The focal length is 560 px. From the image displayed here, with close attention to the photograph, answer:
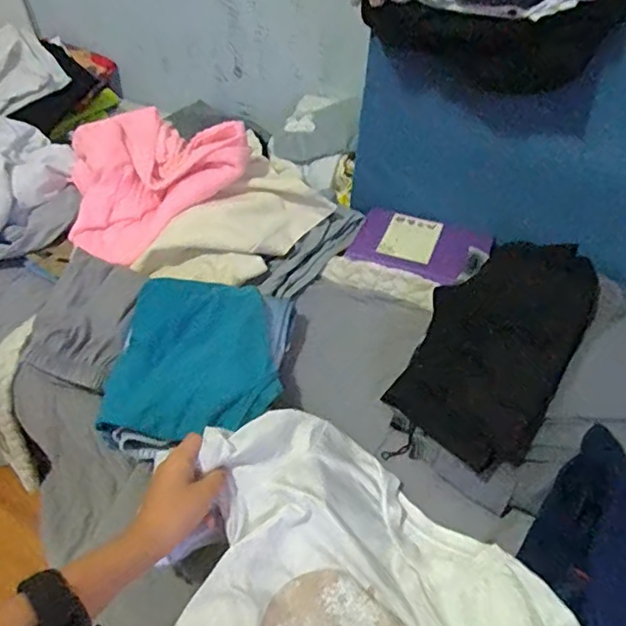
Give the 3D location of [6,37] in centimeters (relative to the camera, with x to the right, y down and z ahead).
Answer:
(-69.3, -62.3, 126.7)

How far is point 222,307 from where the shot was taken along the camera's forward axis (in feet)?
2.211

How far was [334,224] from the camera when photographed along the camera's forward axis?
0.858 meters

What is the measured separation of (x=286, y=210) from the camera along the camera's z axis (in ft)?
2.820

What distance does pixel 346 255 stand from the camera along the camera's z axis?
822 mm

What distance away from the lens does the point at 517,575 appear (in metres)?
0.512

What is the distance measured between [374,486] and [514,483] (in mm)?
144

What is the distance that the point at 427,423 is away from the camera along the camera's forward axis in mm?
636

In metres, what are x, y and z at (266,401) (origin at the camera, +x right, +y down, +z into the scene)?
(-0.050, 0.095, 0.605)

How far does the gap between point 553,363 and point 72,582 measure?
1.699 feet

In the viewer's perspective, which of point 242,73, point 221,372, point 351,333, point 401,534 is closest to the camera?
point 401,534

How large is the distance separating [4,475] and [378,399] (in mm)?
1013

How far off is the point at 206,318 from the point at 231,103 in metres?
0.736

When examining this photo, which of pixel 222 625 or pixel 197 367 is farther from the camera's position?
pixel 197 367

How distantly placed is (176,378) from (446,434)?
0.303 meters

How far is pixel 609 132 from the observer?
733mm

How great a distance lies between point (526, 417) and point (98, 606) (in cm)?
44.8

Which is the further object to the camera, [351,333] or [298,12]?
[298,12]

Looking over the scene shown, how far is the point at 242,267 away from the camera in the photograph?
80.3cm

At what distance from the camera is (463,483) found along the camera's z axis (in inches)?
23.02

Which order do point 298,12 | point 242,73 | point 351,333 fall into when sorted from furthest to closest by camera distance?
point 242,73 > point 298,12 > point 351,333

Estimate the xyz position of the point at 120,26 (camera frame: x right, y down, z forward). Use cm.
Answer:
(-53.6, -79.8, 156.5)

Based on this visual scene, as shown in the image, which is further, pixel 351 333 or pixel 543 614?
pixel 351 333
